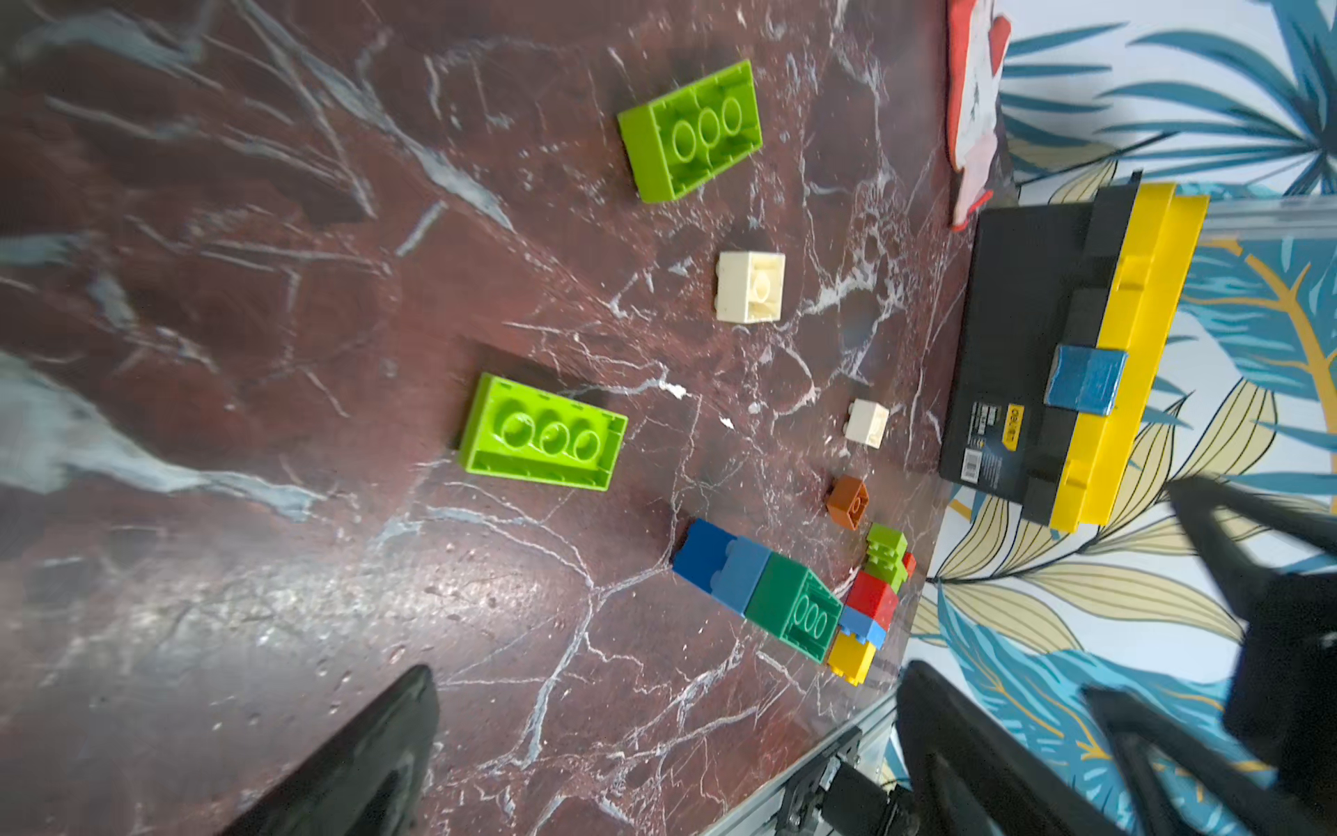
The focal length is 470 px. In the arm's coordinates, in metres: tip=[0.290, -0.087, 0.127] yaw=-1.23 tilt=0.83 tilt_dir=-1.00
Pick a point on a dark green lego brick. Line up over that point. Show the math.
Dark green lego brick: at (791, 607)
Spot straight below the gripper: (441, 500)
Offset right in the image ≈ 0.108 m
Offset up in the image ≈ -0.060 m
Image right, in the arm's axes = (cos(yaw), sin(yaw)) = (cos(-1.23), sin(-1.23)) = (0.334, -0.942)
Image up, in the arm's axes = (-sin(yaw), cos(yaw)) = (0.942, 0.334)
Move = offset right × image right + offset up × image up = 0.108 × (0.334, -0.942) + (-0.060) × (0.942, 0.334) = (-0.020, -0.122) m
New position = tip + move = (0.290, -0.087) + (-0.020, -0.122) = (0.270, -0.209) m
Length of the move = √((-0.020)² + (-0.122)²) = 0.124 m
Lined up already (within 0.02 m)? 0.124 ≥ 0.02, so no
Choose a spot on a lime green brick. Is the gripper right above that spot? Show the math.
Lime green brick: at (536, 437)
Spot straight below the gripper: (441, 500)
Offset right in the image ≈ 0.034 m
Offset up in the image ≈ 0.017 m
Image right, in the arm's axes = (cos(yaw), sin(yaw)) = (cos(-1.23), sin(-1.23)) = (0.334, -0.942)
Image up, in the arm's axes = (-sin(yaw), cos(yaw)) = (0.942, 0.334)
Move = offset right × image right + offset up × image up = 0.034 × (0.334, -0.942) + 0.017 × (0.942, 0.334) = (0.027, -0.026) m
New position = tip + move = (0.290, -0.087) + (0.027, -0.026) = (0.317, -0.113) m
Length of the move = √(0.027² + (-0.026)²) = 0.037 m
Lined up (within 0.02 m)? 0.037 ≥ 0.02, so no
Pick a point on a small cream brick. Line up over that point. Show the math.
Small cream brick: at (749, 274)
Spot straight below the gripper: (441, 500)
Offset right in the image ≈ 0.148 m
Offset up in the image ≈ 0.071 m
Image right, in the arm's axes = (cos(yaw), sin(yaw)) = (cos(-1.23), sin(-1.23)) = (0.334, -0.942)
Image up, in the arm's axes = (-sin(yaw), cos(yaw)) = (0.942, 0.334)
Move = offset right × image right + offset up × image up = 0.148 × (0.334, -0.942) + 0.071 × (0.942, 0.334) = (0.116, -0.116) m
New position = tip + move = (0.290, -0.087) + (0.116, -0.116) = (0.406, -0.203) m
Length of the move = √(0.116² + (-0.116)²) = 0.164 m
Lined up already (within 0.02 m)? 0.164 ≥ 0.02, so no
